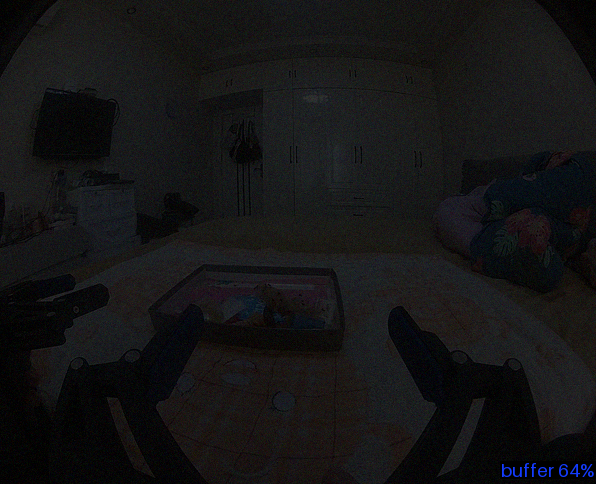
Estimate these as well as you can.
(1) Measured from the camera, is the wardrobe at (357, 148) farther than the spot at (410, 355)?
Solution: Yep.
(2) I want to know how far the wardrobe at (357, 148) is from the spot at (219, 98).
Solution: 2.07 meters.
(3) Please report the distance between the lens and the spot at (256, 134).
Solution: 3.11 meters.
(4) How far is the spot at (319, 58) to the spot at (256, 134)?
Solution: 1.48 meters.
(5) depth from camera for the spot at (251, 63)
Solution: 2.43 meters.
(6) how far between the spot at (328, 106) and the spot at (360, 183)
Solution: 1.08 meters.
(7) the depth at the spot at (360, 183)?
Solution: 2.67 meters.
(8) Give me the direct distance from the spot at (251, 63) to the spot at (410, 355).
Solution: 3.57 meters.
